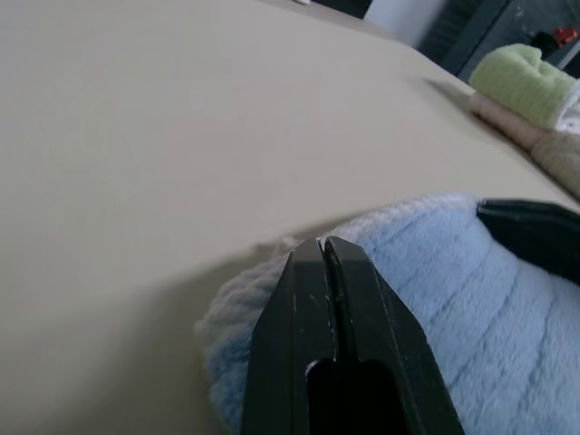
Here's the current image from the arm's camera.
Checking: how far is point x=207, y=218 from my camera right now? (in cm) Just the number.
=> 11.8
Checking: how far is point x=575, y=178 from my camera right now? (in cm) Just the number.
=> 37.0
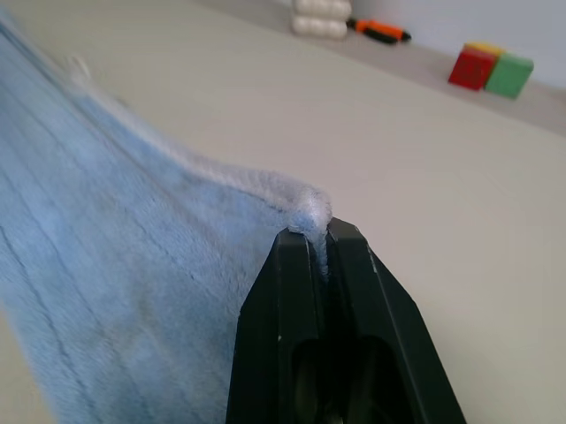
Checking: how far is point x=230, y=212 from my camera right now? (in cm) Just the number.
=> 12.1
Checking: how far is point x=316, y=209 from my camera right now? (in cm) Just the number.
=> 9.1
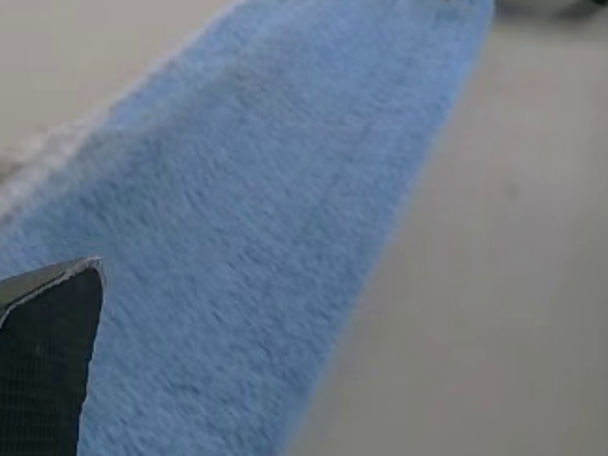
Checking: how far is point x=419, y=271 from my camera right now? (in cm) Just the number.
=> 21.5
Checking: how far is point x=321, y=166 from my camera right now? (in cm) Just the number.
=> 23.5
